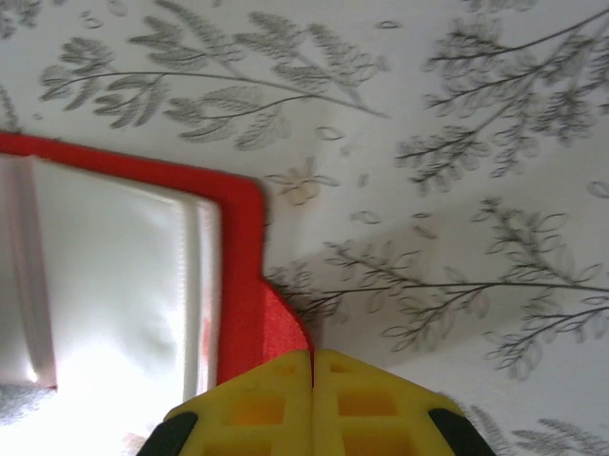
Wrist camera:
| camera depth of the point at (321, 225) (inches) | 4 |
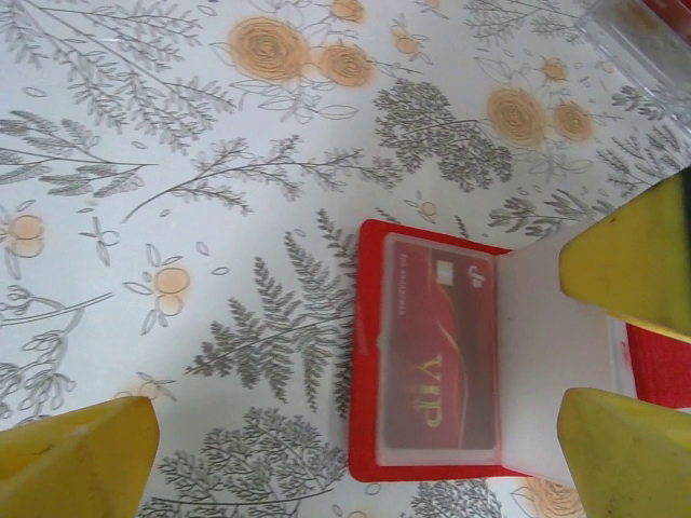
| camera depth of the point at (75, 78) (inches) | 7 |
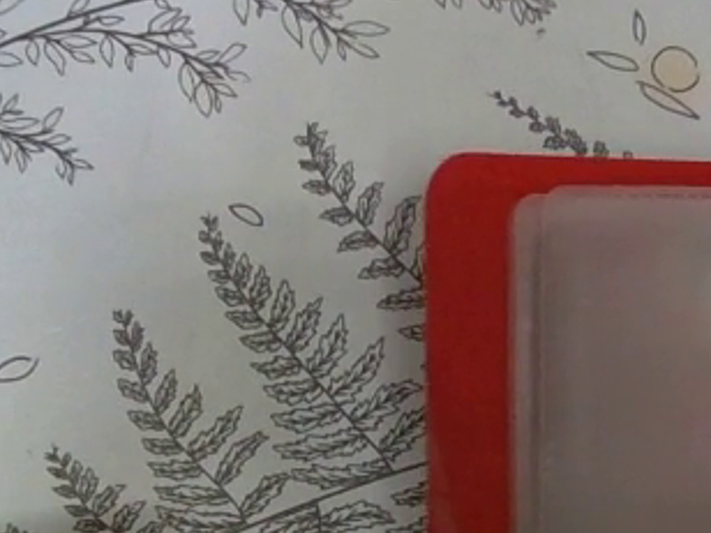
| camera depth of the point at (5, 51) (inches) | 5 |
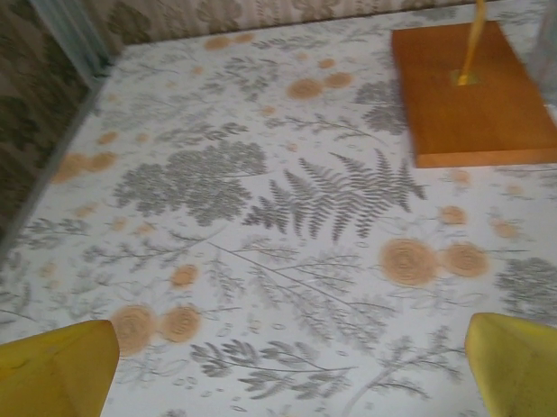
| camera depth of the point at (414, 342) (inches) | 9 |
